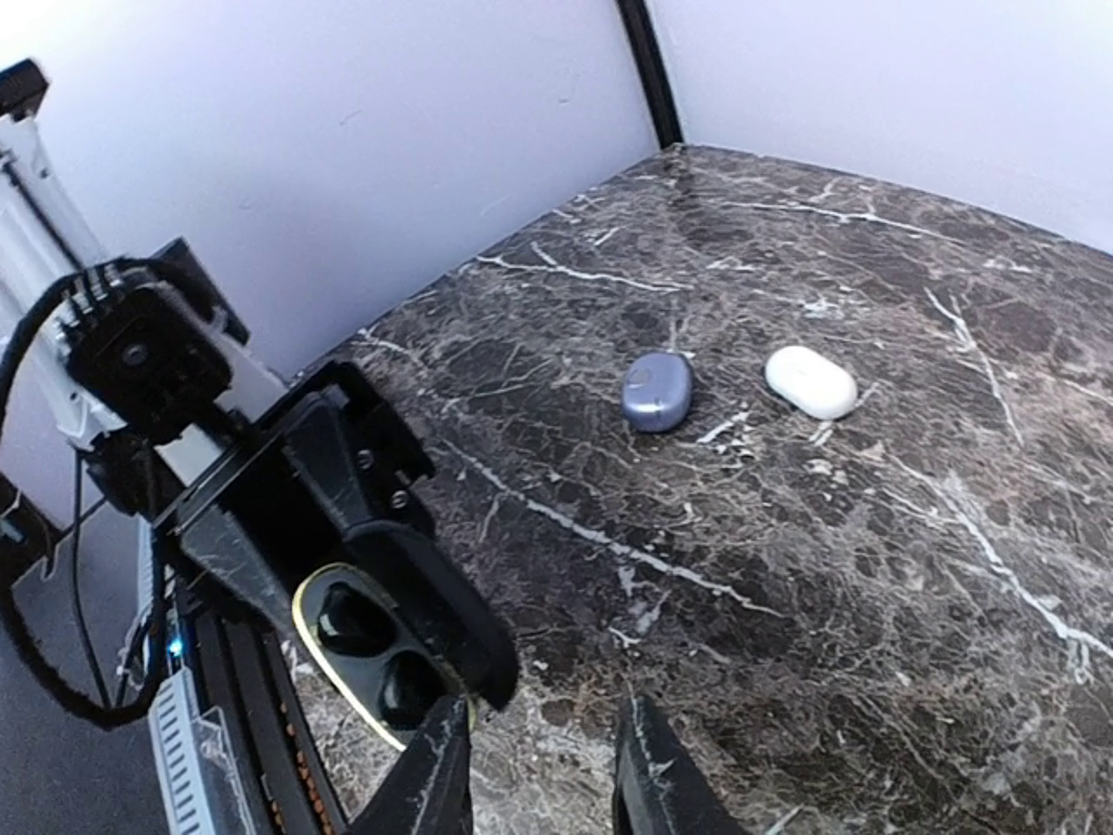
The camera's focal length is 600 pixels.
How wide do my fingers need to spread to hold the closed purple case at <659, 388>?
=> 4.6 cm.
Which object, the dark marbled tabletop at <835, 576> or the closed purple case at <659, 388>, has more distance to the camera?
=> The closed purple case.
Work out how far the closed white case at <813, 381> is from the camera's viewpoint.
=> 34.4 cm.
